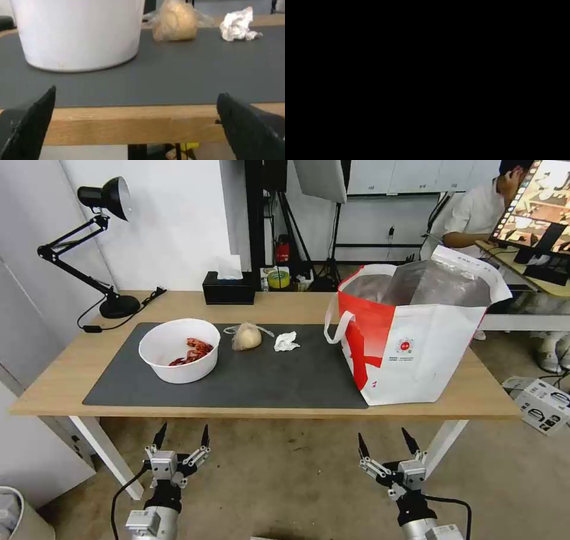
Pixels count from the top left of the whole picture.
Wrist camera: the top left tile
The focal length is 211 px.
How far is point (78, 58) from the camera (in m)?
0.288
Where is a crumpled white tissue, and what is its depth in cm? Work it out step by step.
Location: (238, 25)
Endpoints: (219, 32), (250, 22)
Size in the image = sqrt((250 - 219)^2 + (32 - 22)^2) = 33 px
Real size: about 6.7 cm
Depth = focal length * real size / size in the image = 211 * 6.7 / 33 = 42.8 cm
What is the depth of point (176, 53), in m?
0.366
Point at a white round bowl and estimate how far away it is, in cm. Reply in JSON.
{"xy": [78, 21], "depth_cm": 26.7}
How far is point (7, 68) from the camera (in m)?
0.329
